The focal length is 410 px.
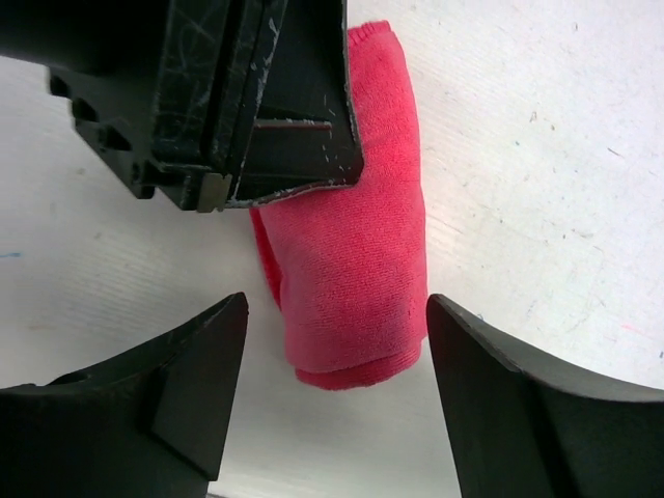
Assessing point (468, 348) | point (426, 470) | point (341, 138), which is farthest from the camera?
point (426, 470)

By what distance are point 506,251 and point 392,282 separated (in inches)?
4.59

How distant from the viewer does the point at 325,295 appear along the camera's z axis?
16.3cm

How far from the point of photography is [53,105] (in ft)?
0.630

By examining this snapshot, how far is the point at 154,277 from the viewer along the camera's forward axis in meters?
0.204

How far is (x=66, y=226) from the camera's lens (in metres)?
0.195

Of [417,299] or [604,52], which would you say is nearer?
[417,299]

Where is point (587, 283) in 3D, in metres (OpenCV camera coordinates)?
(0.160, 0.018, 0.262)

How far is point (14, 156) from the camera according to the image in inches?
7.46

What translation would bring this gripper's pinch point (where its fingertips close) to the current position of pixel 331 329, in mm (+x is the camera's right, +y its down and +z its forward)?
(-2, 12, 14)

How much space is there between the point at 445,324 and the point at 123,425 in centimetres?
9.2

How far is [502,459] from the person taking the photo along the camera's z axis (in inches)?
3.25

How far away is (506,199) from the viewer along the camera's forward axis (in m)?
0.247

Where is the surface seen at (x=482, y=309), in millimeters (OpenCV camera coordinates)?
(86, 33, 246)

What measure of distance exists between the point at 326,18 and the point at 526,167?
0.183 m

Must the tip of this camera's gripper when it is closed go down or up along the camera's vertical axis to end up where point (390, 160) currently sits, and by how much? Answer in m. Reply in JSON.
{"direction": "up", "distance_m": 0.057}

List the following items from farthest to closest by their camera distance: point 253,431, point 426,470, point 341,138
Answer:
point 426,470 > point 253,431 > point 341,138

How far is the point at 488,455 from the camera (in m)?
0.091

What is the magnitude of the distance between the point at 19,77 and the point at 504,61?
0.844 feet

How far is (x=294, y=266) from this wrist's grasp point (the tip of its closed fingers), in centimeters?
3.0

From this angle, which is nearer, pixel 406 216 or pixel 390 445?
pixel 406 216

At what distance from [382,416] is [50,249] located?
193mm

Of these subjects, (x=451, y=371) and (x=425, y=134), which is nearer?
(x=451, y=371)

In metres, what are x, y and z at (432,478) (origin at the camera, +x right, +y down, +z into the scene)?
(0.055, 0.133, 0.242)

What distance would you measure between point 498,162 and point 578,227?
70mm

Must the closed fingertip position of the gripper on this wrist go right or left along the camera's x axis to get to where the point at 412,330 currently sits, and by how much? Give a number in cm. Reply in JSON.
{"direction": "right", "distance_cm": 3.1}

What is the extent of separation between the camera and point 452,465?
9.63 inches
